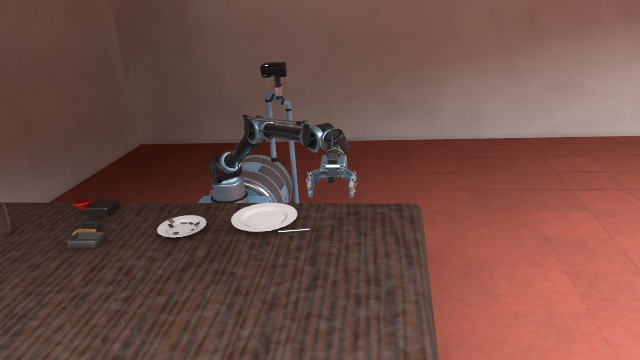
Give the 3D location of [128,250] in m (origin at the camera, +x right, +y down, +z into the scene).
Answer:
(-0.744, 0.274, 1.918)

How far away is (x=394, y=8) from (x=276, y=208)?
3.662 m

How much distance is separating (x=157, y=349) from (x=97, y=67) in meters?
4.637

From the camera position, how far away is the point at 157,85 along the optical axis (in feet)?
19.116

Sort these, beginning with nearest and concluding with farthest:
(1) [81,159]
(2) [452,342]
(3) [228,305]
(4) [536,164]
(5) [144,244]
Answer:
(3) [228,305] < (5) [144,244] < (2) [452,342] < (4) [536,164] < (1) [81,159]

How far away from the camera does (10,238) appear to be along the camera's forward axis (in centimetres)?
208.3

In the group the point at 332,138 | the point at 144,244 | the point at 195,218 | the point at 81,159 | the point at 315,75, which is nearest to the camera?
the point at 332,138

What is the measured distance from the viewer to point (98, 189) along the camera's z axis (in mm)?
4739

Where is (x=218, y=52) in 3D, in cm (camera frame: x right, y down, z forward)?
(-114.7, -144.1, 557.8)

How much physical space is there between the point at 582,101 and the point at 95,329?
5242 millimetres

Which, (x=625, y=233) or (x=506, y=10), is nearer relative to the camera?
(x=625, y=233)

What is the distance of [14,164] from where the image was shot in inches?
161.50

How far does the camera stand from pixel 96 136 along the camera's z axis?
17.133 ft

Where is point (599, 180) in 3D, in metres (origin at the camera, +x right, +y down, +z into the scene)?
(2.378, 0.004, 4.201)

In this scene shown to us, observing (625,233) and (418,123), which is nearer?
(625,233)

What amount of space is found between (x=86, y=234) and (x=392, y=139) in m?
4.115

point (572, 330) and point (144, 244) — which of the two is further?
point (572, 330)

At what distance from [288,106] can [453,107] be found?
2.978 metres

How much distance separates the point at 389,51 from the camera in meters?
5.308

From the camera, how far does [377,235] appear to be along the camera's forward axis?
6.259ft

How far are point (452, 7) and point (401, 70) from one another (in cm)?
80.6

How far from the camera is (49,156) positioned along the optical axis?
4.515 m

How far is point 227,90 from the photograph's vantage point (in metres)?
5.726
